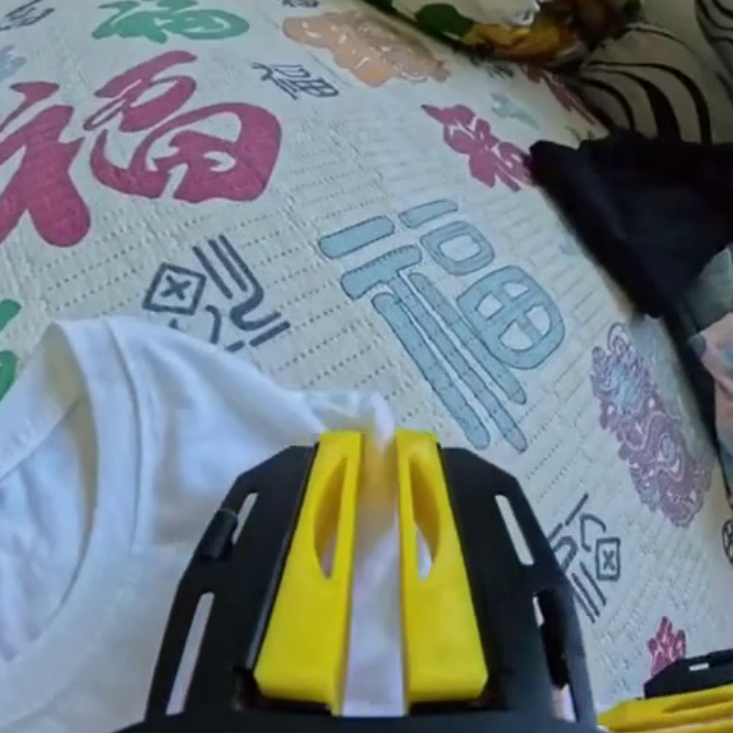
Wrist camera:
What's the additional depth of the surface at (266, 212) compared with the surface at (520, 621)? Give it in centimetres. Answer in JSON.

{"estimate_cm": 16.2}

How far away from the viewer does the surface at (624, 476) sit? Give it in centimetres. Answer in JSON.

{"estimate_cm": 23.4}

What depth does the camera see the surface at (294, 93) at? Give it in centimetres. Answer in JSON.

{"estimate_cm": 29.1}

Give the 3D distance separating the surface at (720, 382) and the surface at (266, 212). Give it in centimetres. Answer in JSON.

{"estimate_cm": 37.1}

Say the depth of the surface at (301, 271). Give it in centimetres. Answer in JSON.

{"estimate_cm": 21.4}

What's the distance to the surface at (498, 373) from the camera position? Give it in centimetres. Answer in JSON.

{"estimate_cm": 22.9}

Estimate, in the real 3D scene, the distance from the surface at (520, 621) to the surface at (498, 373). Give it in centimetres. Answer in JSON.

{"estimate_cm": 17.8}

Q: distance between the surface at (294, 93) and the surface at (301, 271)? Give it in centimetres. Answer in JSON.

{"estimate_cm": 18.1}

